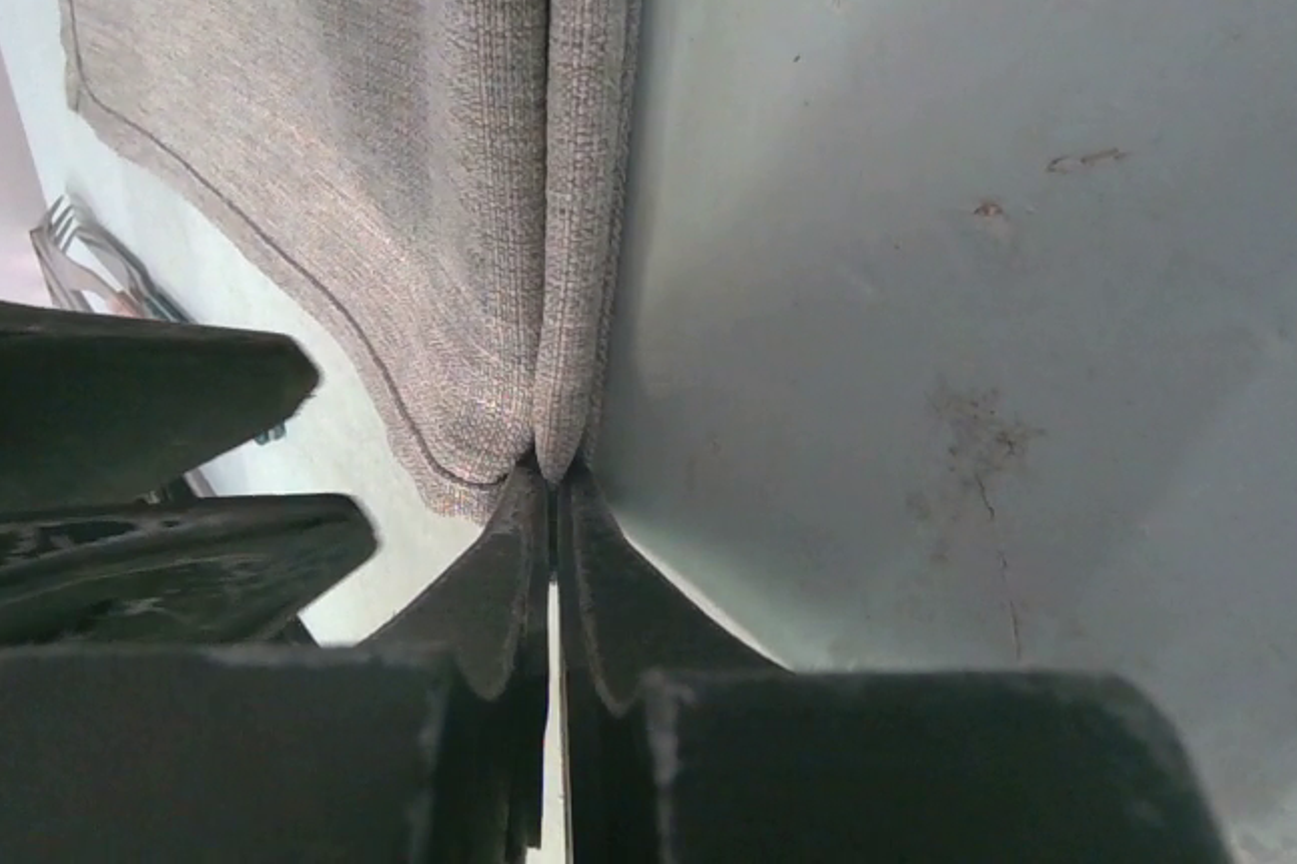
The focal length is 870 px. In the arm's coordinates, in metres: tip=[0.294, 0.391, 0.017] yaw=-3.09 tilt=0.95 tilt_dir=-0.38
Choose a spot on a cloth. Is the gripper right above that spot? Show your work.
Cloth: pixel (353, 61)
Going straight down, the gripper lands at: (555, 481)
Error right in the image ≈ -0.051 m
Error up in the image ≈ 0.062 m
Image right, in the arm's axes = (cos(yaw), sin(yaw)) = (cos(-3.09), sin(-3.09)) = (-0.999, -0.052)
Image up, in the arm's axes = (-sin(yaw), cos(yaw)) = (0.052, -0.999)
Move = error right × image right + error up × image up = -0.051 × (-0.999, -0.052) + 0.062 × (0.052, -0.999) = (0.054, -0.059) m
New position = tip + move = (0.294, 0.391) + (0.054, -0.059) = (0.348, 0.332) m
Distance to move = √(0.054² + (-0.059)²) = 0.080 m
Lined up (within 0.02 m)? 0.080 ≥ 0.02, so no
